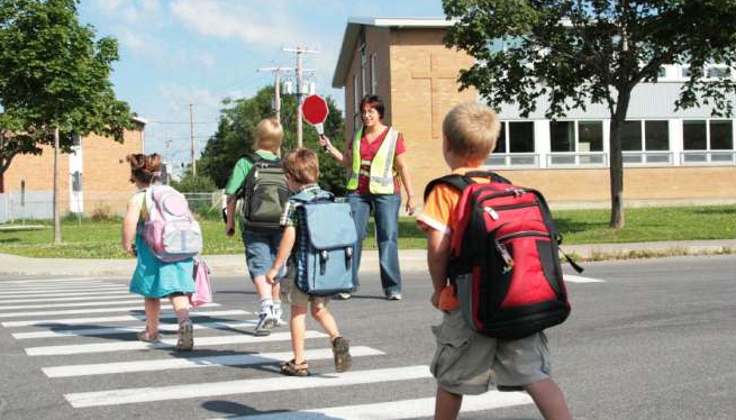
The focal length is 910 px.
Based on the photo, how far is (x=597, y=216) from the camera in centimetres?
2967

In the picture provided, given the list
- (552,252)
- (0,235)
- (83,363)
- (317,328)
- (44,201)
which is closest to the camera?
(552,252)

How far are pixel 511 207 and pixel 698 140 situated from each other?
39.2m

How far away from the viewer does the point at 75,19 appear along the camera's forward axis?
24.6 m

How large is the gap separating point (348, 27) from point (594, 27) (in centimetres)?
2441

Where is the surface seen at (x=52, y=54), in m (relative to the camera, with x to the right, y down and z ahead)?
(-8.36, -4.12, 23.99)

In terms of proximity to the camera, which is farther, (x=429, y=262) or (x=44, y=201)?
(x=44, y=201)

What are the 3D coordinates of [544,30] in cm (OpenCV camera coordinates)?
(423, -429, 2184)

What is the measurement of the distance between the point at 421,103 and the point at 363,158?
28168 mm

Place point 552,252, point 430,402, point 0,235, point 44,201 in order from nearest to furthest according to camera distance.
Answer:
point 552,252 < point 430,402 < point 0,235 < point 44,201

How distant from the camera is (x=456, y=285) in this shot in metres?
3.55

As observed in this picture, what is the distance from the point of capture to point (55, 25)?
78.4 feet

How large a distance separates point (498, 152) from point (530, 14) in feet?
59.6

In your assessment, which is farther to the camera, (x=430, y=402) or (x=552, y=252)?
(x=430, y=402)

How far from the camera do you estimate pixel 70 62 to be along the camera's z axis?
79.2 ft

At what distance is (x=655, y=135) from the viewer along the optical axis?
1566 inches

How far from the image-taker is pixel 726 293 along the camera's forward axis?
10.1 meters

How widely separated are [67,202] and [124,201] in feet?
17.6

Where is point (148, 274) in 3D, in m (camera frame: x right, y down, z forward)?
(-1.73, 0.51, 7.16)

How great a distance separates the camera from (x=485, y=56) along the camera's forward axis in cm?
2168

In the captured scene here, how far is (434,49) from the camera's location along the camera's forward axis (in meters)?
37.2

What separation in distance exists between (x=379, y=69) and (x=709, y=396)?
35.7m
